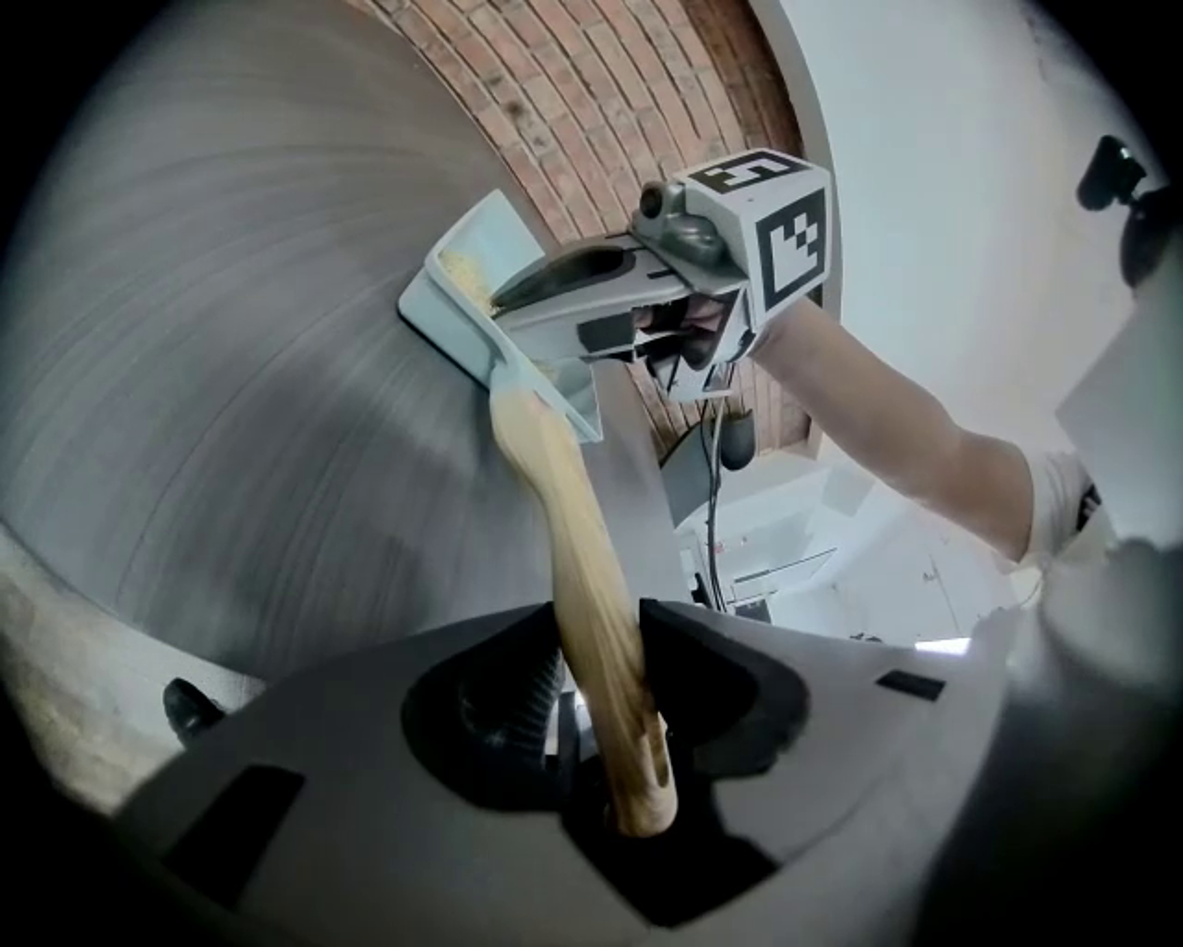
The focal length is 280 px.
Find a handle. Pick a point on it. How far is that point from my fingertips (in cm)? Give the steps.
Where the fingertips would meet: at (615, 597), depth ≈ 11.0 cm
Handle: at (594, 607), depth ≈ 8.0 cm
Forward = object depth - fingertip depth = 8.0 - 11.0 = -3.0 cm
Right of the fingertips ≈ -0.9 cm
Down from the fingertips ≈ -1.1 cm
Distance = sqrt(forward^2 + right^2 + down^2) = sqrt((-3.0)^2 + (-0.9)^2 + (-1.1)^2) = 3.3 cm
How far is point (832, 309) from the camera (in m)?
0.608
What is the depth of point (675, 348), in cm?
17.1
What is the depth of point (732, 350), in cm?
14.2
